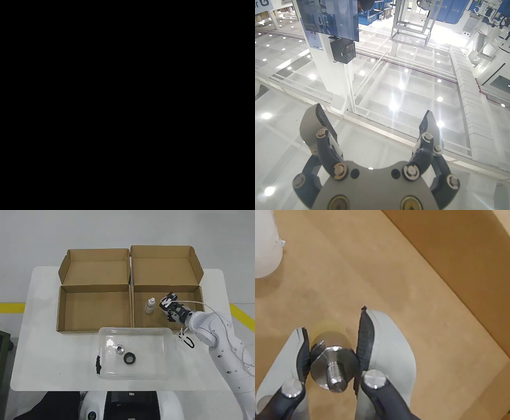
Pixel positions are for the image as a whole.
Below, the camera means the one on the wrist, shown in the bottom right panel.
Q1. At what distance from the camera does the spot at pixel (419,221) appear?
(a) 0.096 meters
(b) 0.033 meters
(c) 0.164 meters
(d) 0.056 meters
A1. c

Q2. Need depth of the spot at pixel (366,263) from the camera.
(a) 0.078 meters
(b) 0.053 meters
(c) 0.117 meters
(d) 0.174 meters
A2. d

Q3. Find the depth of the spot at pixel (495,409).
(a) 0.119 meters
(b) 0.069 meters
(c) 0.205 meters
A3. c

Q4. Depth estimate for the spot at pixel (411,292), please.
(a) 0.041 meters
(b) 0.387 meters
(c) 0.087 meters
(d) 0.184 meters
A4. d

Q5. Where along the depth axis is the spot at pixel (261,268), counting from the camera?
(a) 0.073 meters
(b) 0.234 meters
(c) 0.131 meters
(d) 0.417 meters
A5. c

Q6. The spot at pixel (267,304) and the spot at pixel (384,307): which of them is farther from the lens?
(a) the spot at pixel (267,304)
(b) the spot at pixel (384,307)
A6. b

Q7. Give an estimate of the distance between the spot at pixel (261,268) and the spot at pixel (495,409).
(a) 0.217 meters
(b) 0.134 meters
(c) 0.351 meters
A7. a

